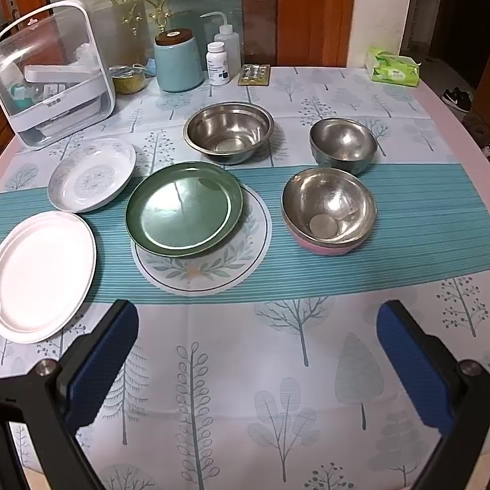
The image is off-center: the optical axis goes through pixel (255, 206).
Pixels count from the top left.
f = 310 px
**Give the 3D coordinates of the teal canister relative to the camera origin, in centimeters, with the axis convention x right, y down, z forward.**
(-17.6, -32.4, 62.5)

